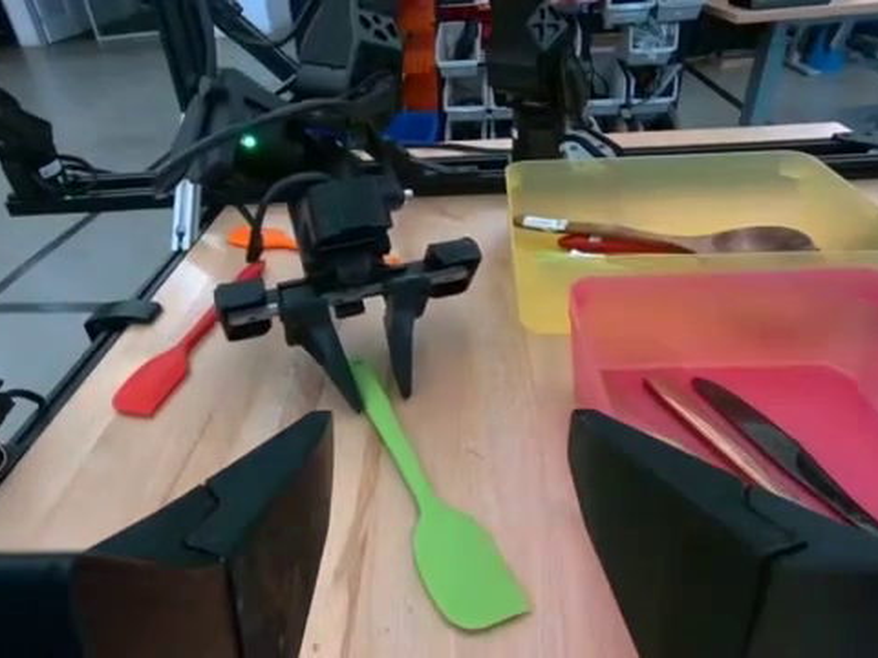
Along the horizontal axis of the image, is the red spatula at 139,399 left or right of the pink tray at 831,346?
[A] left [B] right
Answer:
A
Would going 10 cm forward take the gripper's fingertips beyond the pink tray at 831,346?
[A] Yes [B] No
Answer:
B
